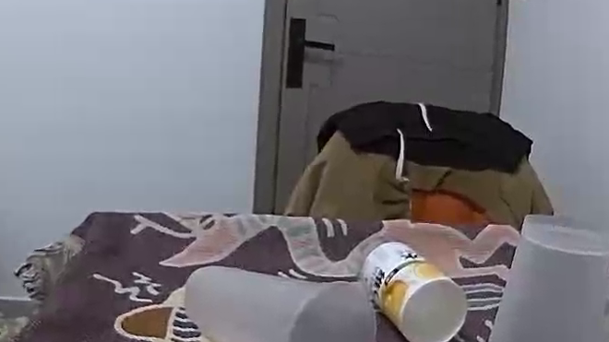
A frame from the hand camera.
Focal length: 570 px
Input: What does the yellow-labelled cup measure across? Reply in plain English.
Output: The physical width of the yellow-labelled cup comes out to 6.0 cm.
